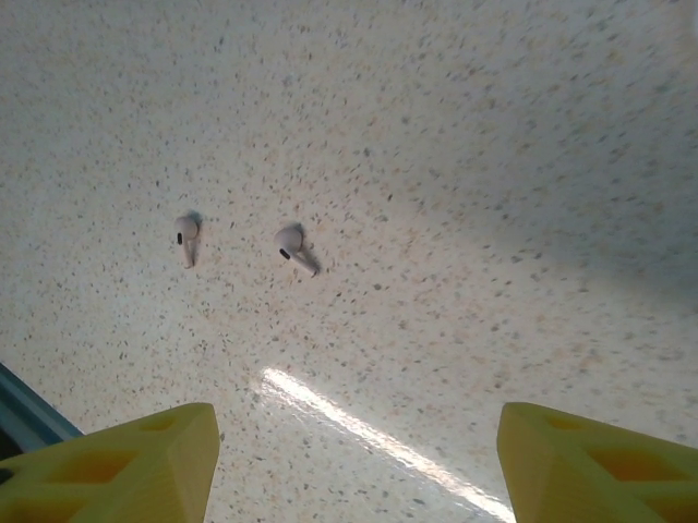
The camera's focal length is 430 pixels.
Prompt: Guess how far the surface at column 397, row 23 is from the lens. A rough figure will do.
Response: 0.23 m.

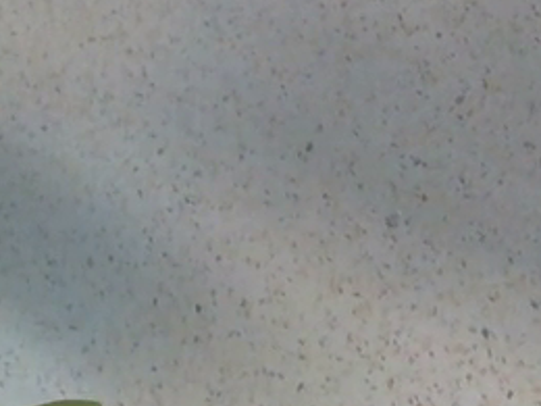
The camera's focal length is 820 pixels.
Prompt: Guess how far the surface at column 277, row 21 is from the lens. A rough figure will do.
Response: 0.47 m.

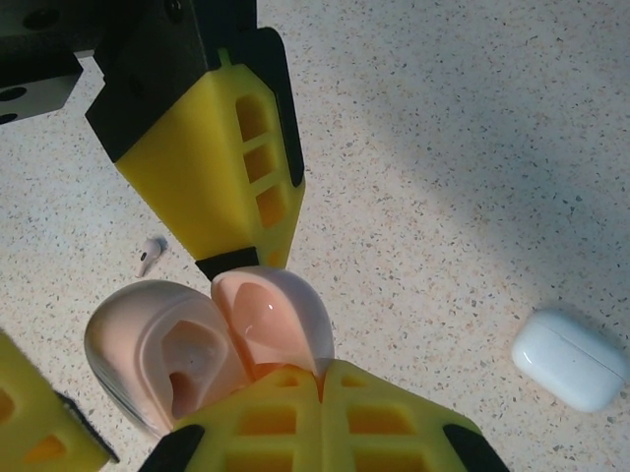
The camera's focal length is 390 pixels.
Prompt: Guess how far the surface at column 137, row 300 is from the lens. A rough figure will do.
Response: 0.07 m.

